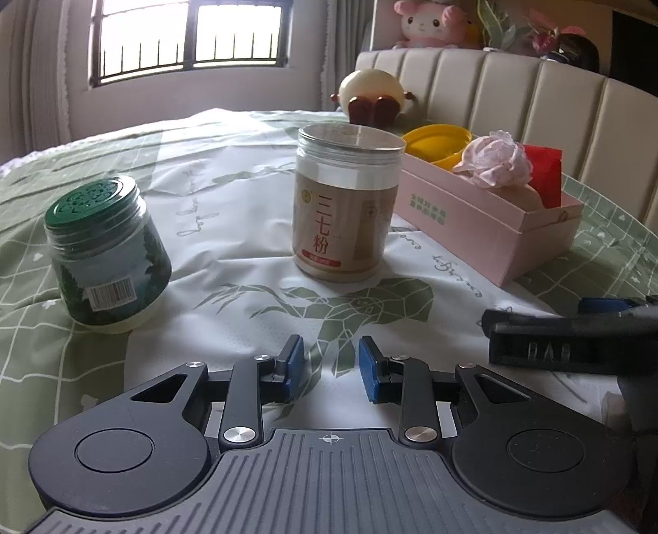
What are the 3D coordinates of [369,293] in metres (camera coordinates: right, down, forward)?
(0.027, 0.016, 0.214)

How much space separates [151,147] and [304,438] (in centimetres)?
71.8

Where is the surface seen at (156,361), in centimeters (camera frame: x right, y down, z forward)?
(-9.5, 4.9, 14.4)

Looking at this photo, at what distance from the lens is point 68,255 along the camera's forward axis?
0.122m

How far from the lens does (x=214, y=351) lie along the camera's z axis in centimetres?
15.7

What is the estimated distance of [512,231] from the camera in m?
0.208

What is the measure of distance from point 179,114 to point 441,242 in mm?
2056

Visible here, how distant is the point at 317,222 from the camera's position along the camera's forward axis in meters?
0.206

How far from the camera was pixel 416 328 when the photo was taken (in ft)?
0.603

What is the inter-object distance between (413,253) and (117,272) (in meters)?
0.223

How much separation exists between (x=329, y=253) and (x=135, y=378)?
149 mm

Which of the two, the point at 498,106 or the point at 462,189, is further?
the point at 498,106

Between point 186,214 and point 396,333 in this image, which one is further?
point 186,214

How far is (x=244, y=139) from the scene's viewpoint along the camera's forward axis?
1.969 feet

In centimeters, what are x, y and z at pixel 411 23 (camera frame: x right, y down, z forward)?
(37.9, -117.5, 106.8)

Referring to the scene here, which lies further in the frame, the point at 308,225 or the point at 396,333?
the point at 308,225

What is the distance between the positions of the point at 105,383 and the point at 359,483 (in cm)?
14.8

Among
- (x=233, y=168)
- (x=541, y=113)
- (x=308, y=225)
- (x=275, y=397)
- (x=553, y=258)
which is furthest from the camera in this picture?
(x=541, y=113)

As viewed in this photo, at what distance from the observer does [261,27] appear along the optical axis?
161.5cm

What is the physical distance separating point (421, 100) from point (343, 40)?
1282mm

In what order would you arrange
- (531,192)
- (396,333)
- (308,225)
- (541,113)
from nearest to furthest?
(396,333) < (308,225) < (531,192) < (541,113)

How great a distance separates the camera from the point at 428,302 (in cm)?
20.6

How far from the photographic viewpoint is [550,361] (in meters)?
0.127
